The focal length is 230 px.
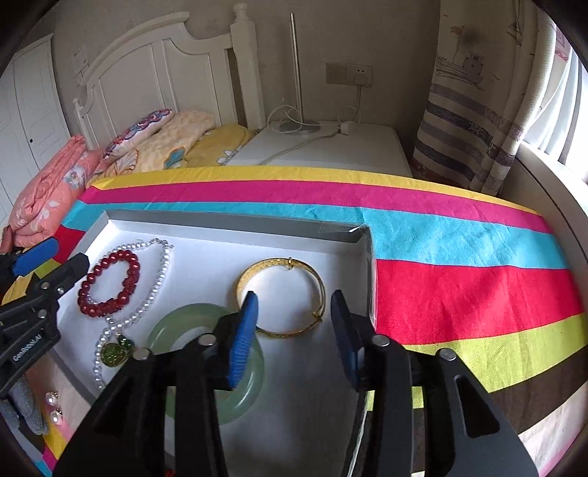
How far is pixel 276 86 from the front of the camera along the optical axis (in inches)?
29.64

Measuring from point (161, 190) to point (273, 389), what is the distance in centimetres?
28.7

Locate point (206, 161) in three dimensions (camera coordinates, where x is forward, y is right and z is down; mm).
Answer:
(674, -295, -267)

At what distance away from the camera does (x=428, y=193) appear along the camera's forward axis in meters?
0.224

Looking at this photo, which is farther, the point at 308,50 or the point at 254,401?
the point at 308,50

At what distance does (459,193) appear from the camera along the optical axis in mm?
224

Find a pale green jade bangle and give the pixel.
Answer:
(254, 378)

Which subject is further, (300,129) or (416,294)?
(300,129)

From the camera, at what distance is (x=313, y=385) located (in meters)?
0.109

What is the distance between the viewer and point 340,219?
7.98 inches

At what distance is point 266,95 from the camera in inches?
31.05

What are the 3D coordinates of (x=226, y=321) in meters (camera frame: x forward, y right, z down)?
(0.089, -0.029, 0.034)

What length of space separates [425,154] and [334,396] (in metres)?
0.631

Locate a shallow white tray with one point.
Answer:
[206,253]

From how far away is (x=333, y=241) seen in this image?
164mm

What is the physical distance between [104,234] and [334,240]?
0.262 meters

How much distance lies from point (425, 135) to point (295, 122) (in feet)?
1.577

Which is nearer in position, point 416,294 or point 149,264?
point 416,294

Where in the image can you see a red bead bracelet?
[96,279]

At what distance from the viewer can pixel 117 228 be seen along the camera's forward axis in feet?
0.679

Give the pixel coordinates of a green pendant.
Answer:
[114, 354]

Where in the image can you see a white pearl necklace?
(161, 272)

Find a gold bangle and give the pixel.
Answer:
[284, 262]
